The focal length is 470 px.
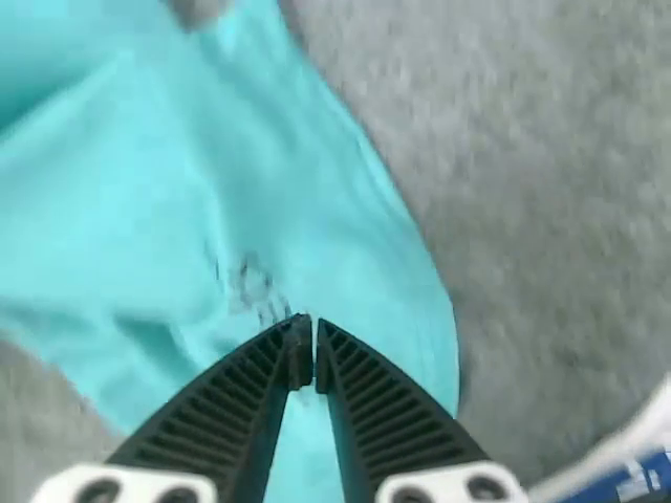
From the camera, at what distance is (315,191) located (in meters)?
0.199

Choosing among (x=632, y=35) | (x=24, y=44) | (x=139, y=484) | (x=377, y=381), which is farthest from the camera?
(x=632, y=35)

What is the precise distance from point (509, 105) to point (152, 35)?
0.146 meters

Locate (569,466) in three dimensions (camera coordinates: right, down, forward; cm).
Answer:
(11.0, 10.6, 23.3)

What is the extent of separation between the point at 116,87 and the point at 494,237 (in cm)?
16.7

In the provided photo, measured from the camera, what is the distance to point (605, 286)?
21.8 cm

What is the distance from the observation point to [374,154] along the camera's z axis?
199mm

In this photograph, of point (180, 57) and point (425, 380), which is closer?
point (180, 57)

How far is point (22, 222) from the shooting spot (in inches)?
7.43

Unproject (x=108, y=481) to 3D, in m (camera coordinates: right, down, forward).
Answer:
(-0.036, 0.035, 0.071)

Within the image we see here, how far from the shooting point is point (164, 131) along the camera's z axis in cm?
18.9

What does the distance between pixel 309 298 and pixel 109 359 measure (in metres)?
0.089

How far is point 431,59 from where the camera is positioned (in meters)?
0.194

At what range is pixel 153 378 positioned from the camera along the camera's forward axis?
0.679 feet

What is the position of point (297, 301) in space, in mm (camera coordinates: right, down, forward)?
(-21, 22, 206)

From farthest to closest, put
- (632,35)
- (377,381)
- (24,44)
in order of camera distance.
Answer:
(632,35) → (24,44) → (377,381)

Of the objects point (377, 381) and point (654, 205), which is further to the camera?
point (654, 205)

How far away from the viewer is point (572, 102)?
20.3 cm

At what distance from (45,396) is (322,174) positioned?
153 mm

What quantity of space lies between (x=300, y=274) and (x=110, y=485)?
137 millimetres

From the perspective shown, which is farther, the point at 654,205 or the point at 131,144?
the point at 654,205

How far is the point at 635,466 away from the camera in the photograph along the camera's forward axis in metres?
0.210

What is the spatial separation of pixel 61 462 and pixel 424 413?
0.193m
